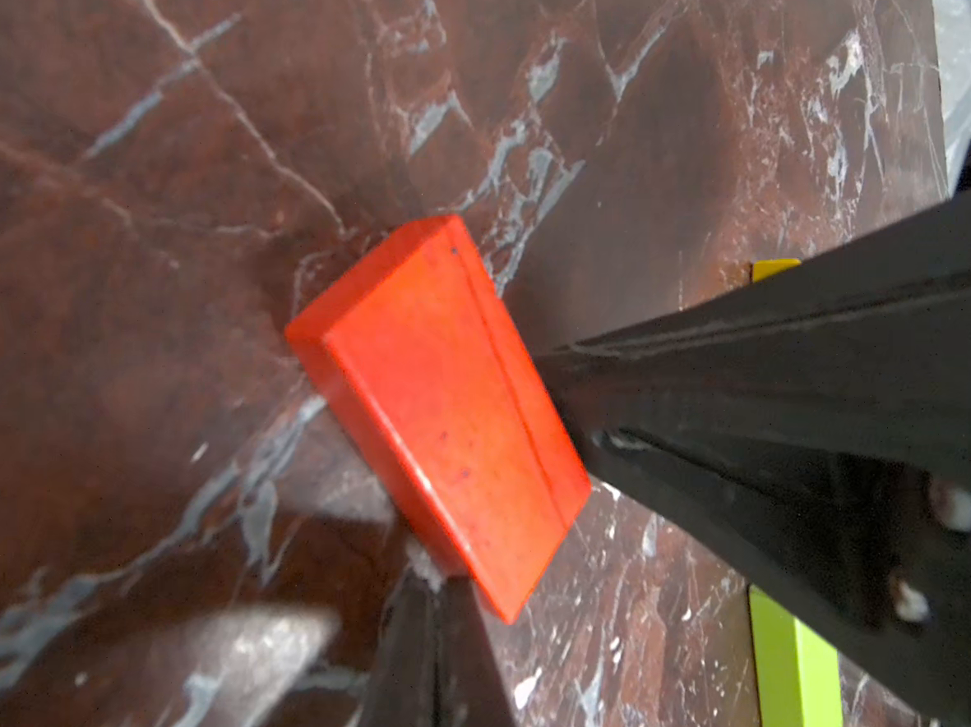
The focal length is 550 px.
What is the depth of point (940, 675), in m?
0.083
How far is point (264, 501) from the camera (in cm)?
8.2
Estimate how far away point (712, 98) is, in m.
0.170
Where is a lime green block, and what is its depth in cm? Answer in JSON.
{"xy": [795, 657], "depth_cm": 17.5}
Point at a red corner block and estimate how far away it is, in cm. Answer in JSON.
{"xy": [405, 342], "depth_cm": 8.1}
